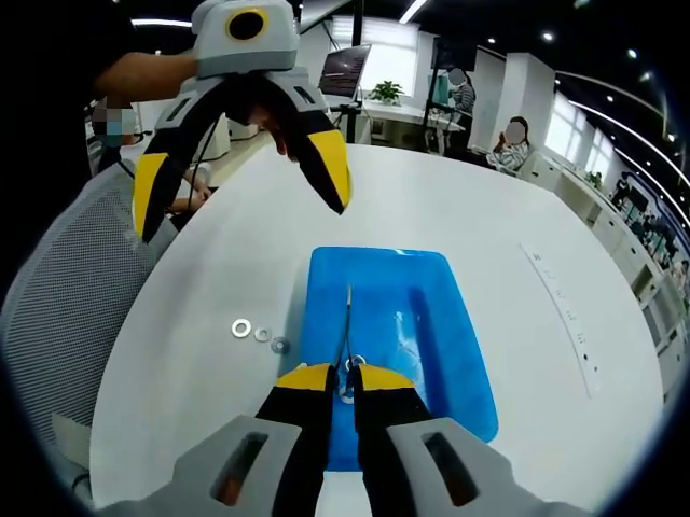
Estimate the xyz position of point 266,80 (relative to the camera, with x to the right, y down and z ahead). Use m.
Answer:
(-0.057, -0.131, 0.116)

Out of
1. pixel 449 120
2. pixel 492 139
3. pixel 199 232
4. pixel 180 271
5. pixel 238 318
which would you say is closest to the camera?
pixel 238 318

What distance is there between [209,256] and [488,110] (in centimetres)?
464.3

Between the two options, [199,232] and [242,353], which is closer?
[242,353]

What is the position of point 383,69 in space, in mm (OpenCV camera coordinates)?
(618, -3277, 2769)

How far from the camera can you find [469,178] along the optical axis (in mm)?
529

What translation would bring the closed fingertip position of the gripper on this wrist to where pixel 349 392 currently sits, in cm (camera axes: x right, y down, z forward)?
(-0.2, 3.7, 2.8)

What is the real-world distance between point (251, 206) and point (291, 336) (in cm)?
24.4

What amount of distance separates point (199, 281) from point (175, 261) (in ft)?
0.220

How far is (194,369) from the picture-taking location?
0.496ft

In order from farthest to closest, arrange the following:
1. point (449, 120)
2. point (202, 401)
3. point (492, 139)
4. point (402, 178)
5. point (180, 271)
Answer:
point (492, 139)
point (449, 120)
point (402, 178)
point (180, 271)
point (202, 401)

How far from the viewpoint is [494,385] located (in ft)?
0.515

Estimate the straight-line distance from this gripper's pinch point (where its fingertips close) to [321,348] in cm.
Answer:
6.3

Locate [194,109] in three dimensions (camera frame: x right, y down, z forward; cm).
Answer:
(-10.1, -10.2, 9.9)

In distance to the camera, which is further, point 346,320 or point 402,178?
point 402,178

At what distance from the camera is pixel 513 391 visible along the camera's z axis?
0.149 metres

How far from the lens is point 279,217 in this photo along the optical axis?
32.0cm

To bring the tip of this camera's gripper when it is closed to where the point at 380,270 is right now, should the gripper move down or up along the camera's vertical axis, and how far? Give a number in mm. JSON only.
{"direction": "up", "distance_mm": 55}

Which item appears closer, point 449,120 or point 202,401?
point 202,401

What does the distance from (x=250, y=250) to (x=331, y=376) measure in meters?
0.217

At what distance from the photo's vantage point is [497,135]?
2.881 meters

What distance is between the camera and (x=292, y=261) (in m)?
0.258

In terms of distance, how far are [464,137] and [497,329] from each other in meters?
2.269

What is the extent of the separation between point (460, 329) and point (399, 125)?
2.908 m

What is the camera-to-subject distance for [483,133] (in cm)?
310.8

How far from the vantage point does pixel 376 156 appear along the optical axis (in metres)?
0.556

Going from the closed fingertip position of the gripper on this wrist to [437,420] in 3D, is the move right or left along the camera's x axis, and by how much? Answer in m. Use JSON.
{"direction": "right", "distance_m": 0.025}
